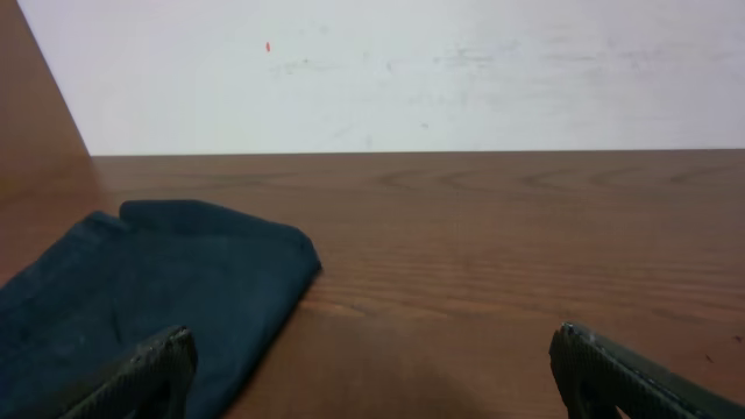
Is the navy cloth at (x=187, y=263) less than 40 cm away from the gripper tips or not? True or false?
=> True.
